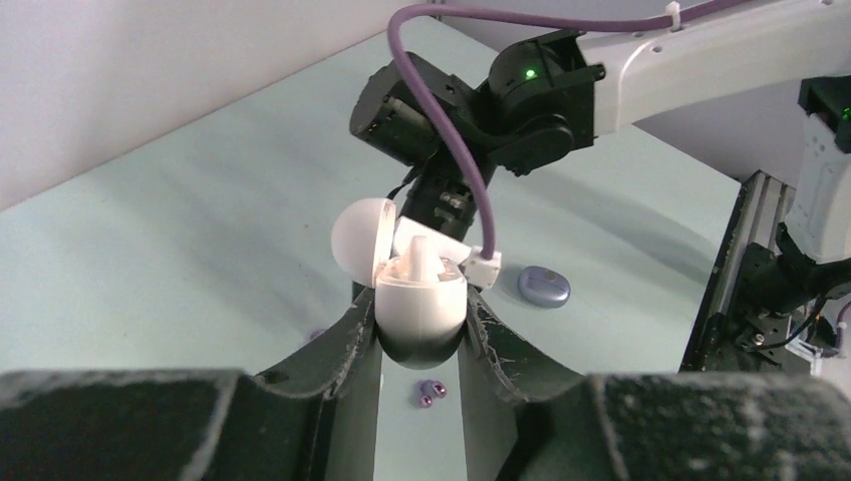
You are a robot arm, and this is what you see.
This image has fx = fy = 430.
Input: Find the distance between the lid @ (x=361, y=232) and the camera. Roughly is fine. Answer in a sentence.
Output: Its depth is about 12 cm.
Input: Could a parallel gripper set to 3.5 cm close around the lid @ (x=361, y=232)? Answer yes or no.
Output: Yes.
